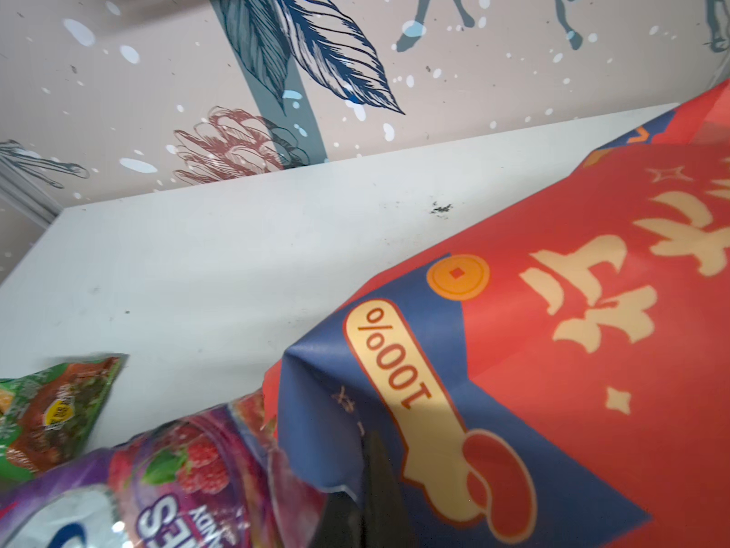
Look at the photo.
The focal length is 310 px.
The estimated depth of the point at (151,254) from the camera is 497 mm.
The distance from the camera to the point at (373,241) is 408 mm.
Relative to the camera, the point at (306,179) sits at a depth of 517 mm.
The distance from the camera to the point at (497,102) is 458 mm.
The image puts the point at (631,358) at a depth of 88 mm.
